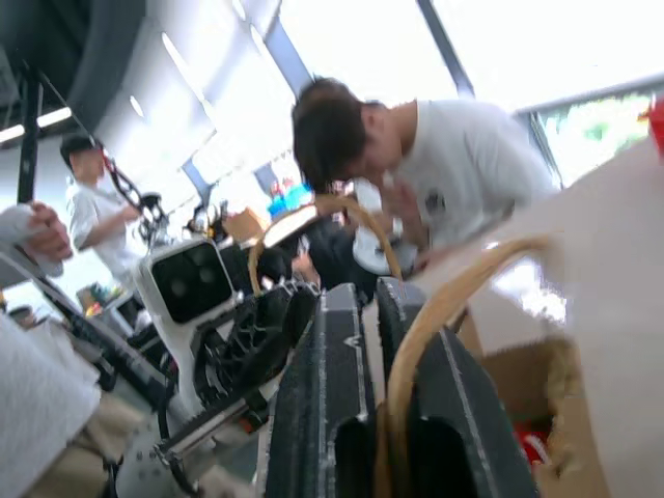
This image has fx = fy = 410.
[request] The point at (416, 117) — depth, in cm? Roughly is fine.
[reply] 92 cm
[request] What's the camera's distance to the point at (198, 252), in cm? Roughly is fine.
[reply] 24 cm
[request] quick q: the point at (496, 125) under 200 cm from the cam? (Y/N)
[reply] Y
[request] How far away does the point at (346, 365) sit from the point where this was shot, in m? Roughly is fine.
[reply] 0.06 m
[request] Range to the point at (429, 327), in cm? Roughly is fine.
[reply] 7 cm
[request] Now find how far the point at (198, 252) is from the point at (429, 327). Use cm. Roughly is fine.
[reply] 20 cm
